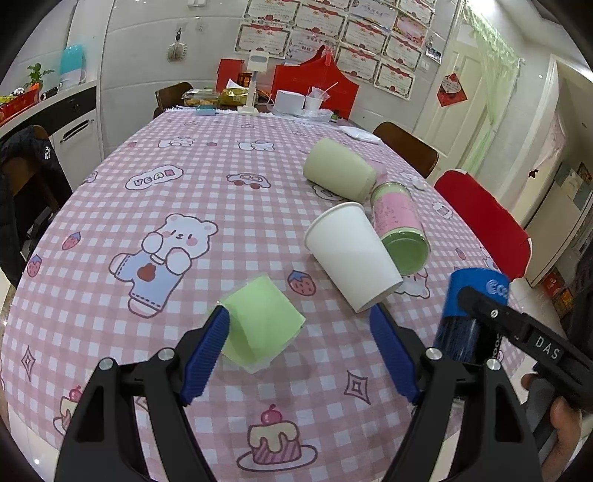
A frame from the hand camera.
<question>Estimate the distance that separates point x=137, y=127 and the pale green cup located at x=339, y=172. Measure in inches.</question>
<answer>around 52.3 inches</answer>
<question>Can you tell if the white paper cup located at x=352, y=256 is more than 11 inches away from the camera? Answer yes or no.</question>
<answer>no</answer>
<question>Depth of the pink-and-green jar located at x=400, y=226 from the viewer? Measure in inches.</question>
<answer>around 8.9 inches</answer>
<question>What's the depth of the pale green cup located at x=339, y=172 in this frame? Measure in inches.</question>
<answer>around 12.7 inches</answer>
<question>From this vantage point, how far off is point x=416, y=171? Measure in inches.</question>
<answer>around 24.8 inches</answer>
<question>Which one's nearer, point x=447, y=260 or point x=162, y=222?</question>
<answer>point x=162, y=222</answer>
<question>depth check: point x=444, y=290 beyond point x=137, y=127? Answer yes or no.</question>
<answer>no</answer>
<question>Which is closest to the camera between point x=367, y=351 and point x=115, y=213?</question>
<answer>point x=367, y=351</answer>
